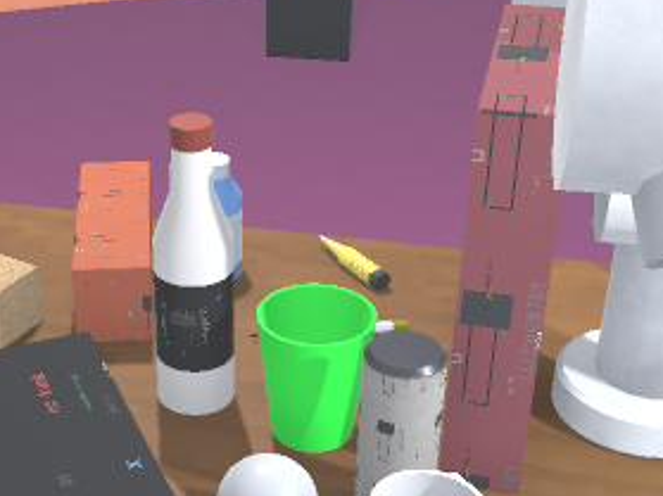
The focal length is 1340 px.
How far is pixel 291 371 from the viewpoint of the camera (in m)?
0.95

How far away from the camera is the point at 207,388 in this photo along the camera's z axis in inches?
39.95

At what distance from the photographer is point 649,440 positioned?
3.251 ft

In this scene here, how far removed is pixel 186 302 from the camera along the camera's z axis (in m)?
0.97

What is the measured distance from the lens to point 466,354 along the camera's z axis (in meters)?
0.91

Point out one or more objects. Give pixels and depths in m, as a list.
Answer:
- box (112, 252): 1.099 m

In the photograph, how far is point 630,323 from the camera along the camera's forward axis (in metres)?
0.99
